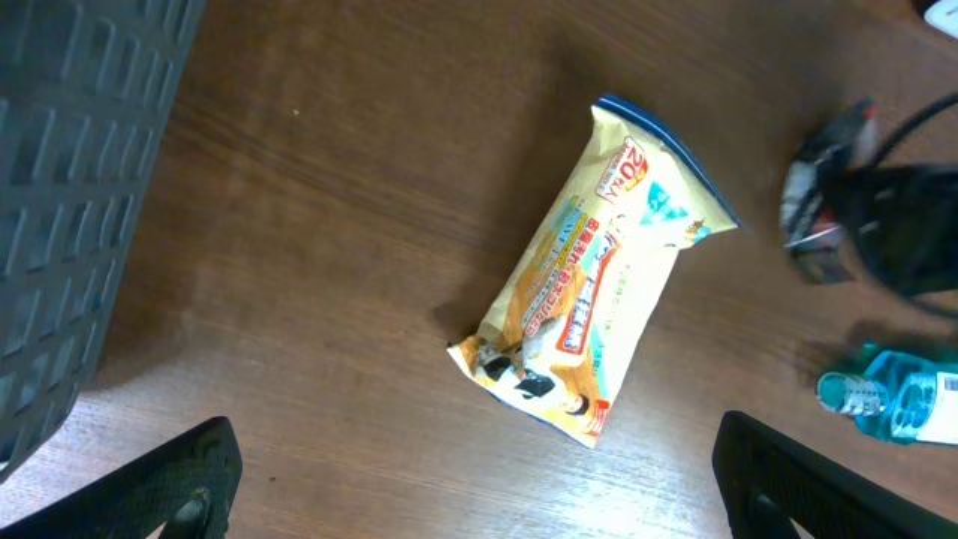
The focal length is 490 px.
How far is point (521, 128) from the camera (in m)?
0.329
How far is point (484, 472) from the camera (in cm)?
36.4
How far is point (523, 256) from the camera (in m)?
0.327
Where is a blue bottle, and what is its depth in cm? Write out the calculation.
Pixel: (900, 399)
Edge pixels: (882, 439), (900, 352)
Apparent size = √((900 − 882)² + (439 − 352)²) = 89 px
Real size ≈ 7.0 cm
Distance = focal length × real size ÷ apparent size = 490 × 7.0 ÷ 89 = 38.5 cm
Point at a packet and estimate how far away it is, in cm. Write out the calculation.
Pixel: (639, 204)
Edge pixels: (520, 408), (680, 141)
Apparent size = √((680 − 520)² + (408 − 141)²) = 311 px
Real size ≈ 19.7 cm
Distance = focal length × real size ÷ apparent size = 490 × 19.7 ÷ 311 = 31.0 cm
